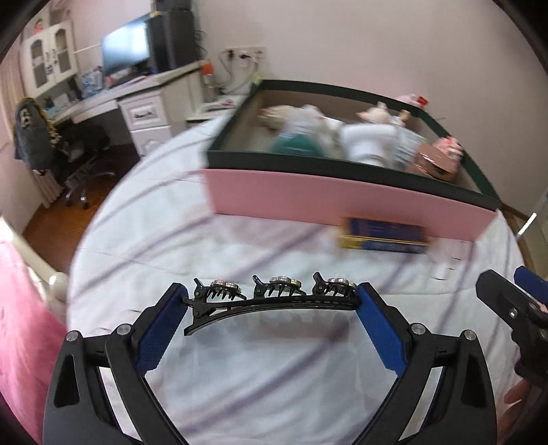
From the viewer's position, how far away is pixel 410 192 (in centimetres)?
12.4

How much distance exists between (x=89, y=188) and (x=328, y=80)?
6.652 feet

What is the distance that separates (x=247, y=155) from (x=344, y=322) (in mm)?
122

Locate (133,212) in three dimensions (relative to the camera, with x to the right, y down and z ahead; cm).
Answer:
(-12.9, -1.2, 17.0)

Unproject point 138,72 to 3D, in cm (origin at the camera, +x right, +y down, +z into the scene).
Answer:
(-86.9, -101.9, 92.1)

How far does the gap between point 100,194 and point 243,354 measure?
1800mm

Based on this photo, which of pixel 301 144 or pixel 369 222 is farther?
pixel 369 222

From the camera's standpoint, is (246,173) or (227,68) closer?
(246,173)

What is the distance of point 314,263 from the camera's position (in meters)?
0.142

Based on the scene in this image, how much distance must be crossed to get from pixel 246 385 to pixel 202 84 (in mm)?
1386

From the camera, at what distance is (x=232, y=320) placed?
4.57 inches

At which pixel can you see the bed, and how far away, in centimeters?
(240, 246), 15.0 centimeters

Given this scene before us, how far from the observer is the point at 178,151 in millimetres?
236

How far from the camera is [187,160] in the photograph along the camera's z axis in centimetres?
22.1

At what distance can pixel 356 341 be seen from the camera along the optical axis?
0.347 ft

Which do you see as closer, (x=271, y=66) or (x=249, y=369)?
(x=249, y=369)

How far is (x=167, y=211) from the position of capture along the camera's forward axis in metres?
0.171

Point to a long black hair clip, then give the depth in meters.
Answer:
(271, 296), 0.107 meters

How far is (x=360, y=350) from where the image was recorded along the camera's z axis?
102mm
